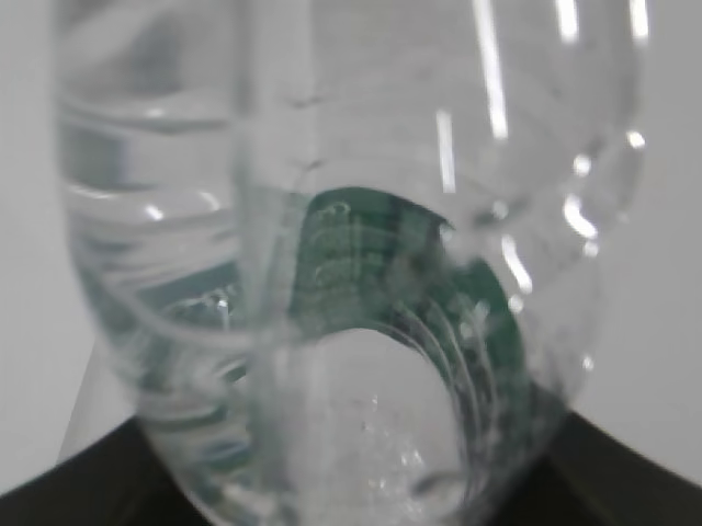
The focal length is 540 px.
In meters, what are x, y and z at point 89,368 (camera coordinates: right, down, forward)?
(-0.233, 0.111, 0.479)

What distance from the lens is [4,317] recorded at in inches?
14.90

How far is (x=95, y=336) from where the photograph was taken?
1.622 feet

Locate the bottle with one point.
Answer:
(341, 275)

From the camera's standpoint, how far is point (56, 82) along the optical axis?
43.3 centimetres

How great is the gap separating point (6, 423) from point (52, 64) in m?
0.27

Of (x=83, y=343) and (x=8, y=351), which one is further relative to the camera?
(x=83, y=343)

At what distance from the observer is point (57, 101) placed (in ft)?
1.43

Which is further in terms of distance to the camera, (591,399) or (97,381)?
(97,381)

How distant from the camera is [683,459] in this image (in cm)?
33.7

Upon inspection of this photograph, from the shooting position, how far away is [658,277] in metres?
0.35

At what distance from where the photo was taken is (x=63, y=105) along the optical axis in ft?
1.42

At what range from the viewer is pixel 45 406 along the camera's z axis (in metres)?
0.43

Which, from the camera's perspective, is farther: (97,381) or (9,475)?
(97,381)

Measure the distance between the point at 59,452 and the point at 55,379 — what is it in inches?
2.34

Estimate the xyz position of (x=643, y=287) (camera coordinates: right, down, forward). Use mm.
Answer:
(189, 29, 355)

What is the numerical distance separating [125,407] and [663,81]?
0.48m

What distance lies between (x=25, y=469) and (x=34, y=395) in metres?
0.05
